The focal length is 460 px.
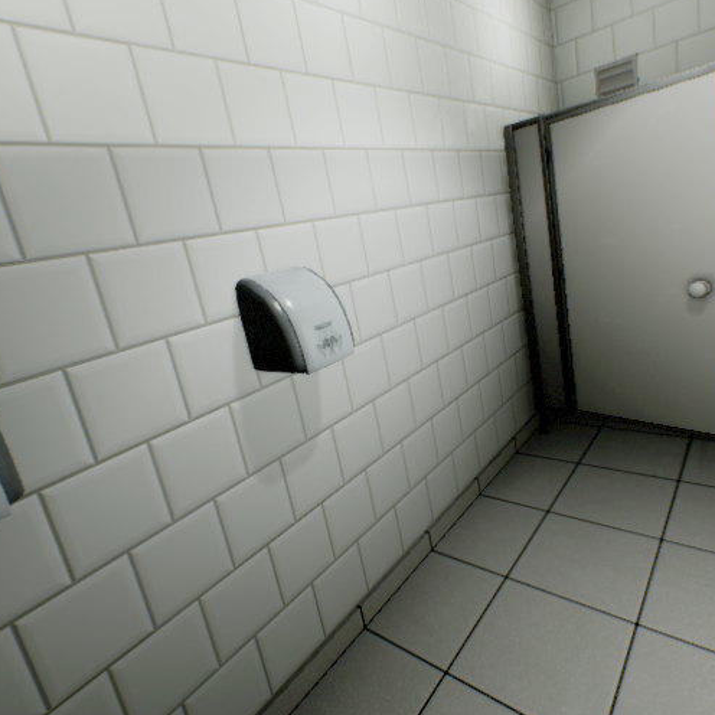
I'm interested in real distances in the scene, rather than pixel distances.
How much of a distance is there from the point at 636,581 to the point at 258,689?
1463 millimetres

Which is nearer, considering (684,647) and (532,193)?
(684,647)

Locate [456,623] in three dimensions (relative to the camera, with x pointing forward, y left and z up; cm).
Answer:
(183, -39, -103)

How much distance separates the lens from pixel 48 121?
1074 millimetres

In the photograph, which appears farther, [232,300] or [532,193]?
[532,193]

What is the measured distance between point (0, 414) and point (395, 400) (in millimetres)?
1371

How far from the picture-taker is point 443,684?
63.6 inches

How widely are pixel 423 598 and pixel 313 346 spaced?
1.28m

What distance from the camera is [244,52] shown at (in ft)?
4.68

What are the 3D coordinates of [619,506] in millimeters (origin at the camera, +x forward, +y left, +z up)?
(2249, -1299, -733)

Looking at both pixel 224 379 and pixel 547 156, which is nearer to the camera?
pixel 224 379

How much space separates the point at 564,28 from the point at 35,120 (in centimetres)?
366

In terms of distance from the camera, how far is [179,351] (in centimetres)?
132

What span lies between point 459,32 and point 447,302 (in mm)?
1433

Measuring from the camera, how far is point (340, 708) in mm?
1622

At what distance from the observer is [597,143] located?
2.29 m

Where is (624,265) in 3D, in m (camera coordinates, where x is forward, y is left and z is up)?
(2.37, -1.44, 0.49)

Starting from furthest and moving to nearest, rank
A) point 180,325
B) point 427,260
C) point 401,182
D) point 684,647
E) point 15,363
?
point 427,260 → point 401,182 → point 684,647 → point 180,325 → point 15,363

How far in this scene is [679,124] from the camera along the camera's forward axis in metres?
1.99

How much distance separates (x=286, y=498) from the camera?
1.62 metres

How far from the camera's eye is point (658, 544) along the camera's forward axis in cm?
197

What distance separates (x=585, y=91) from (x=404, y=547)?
341cm

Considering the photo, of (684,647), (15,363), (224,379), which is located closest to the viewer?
(15,363)
